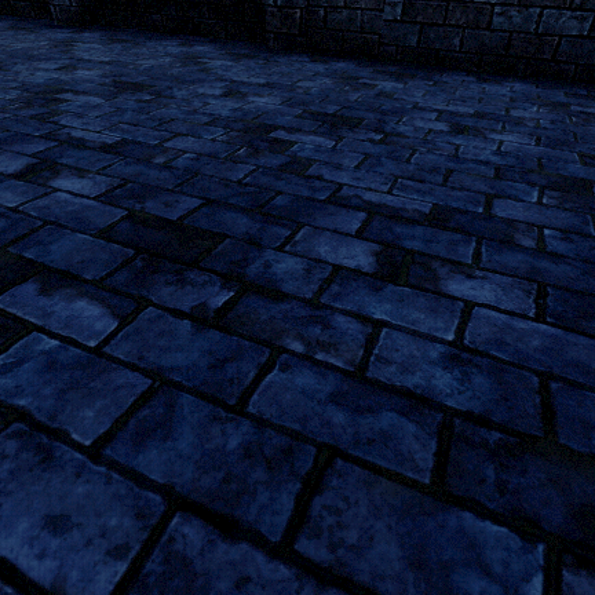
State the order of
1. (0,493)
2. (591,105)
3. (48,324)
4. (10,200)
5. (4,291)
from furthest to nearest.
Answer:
(591,105) > (10,200) > (4,291) > (48,324) > (0,493)

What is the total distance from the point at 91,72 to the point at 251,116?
165cm

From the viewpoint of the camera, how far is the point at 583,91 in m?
3.24

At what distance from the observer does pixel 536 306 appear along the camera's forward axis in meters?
1.17

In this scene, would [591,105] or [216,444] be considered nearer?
[216,444]

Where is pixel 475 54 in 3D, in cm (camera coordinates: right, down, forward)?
(159, -218, 371)

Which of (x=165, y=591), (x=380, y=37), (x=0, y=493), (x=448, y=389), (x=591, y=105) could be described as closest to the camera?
(x=165, y=591)

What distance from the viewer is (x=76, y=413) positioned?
0.89m

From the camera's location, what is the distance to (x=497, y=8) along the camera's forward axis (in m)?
3.45

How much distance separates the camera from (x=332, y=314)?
113 cm

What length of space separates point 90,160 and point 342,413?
1614mm

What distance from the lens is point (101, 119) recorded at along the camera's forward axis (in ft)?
7.65

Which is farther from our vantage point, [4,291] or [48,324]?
[4,291]

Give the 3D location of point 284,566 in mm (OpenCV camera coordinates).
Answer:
(-18, 391, 690)

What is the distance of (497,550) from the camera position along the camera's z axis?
0.71m

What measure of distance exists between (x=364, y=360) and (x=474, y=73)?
3.66m

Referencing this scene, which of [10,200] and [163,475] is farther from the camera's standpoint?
[10,200]

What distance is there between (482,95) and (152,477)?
10.7ft

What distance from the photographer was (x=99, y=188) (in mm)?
1665

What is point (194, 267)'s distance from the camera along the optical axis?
127 centimetres

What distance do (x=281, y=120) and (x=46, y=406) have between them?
1985 millimetres

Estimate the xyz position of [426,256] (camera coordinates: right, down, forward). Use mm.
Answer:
(400, -132, 1350)

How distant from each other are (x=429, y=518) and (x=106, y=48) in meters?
4.74
